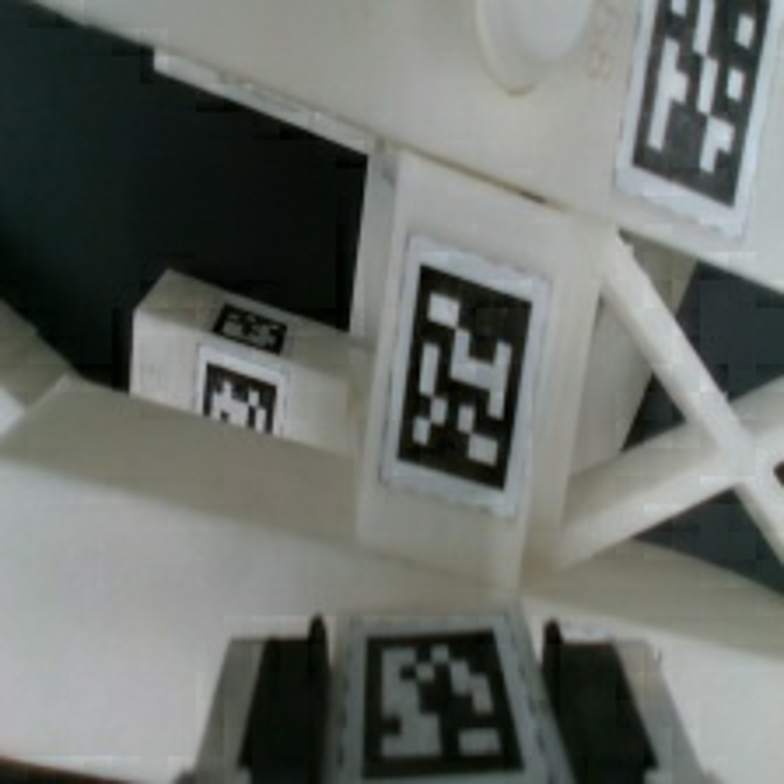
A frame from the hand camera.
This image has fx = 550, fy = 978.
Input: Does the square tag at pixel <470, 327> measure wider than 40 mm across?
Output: No.
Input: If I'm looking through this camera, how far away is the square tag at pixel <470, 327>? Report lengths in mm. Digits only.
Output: 95
